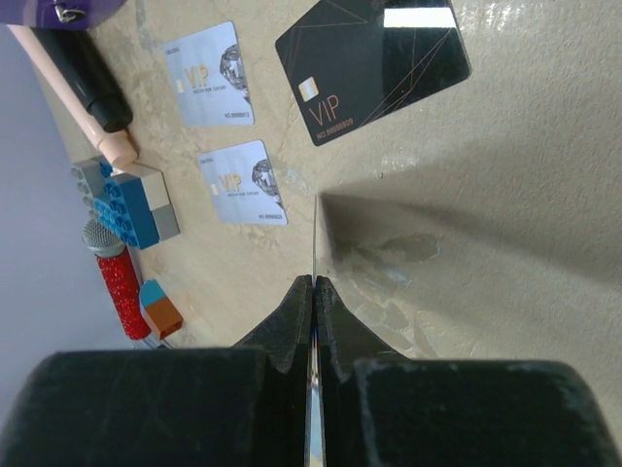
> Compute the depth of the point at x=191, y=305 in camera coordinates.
Roughly 43.4 cm from the viewpoint.
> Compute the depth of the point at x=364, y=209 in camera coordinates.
Roughly 18.8 cm from the viewpoint.
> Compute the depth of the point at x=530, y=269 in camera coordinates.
Roughly 14.2 cm from the viewpoint.
